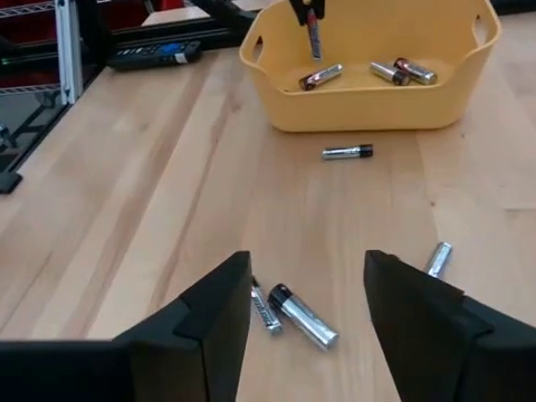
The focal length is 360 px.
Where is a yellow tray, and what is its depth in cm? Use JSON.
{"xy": [424, 31], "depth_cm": 36.3}
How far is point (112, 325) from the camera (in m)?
0.242
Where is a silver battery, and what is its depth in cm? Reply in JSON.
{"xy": [442, 251], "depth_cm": 23.2}
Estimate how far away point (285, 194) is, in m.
0.295
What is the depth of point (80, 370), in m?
0.035
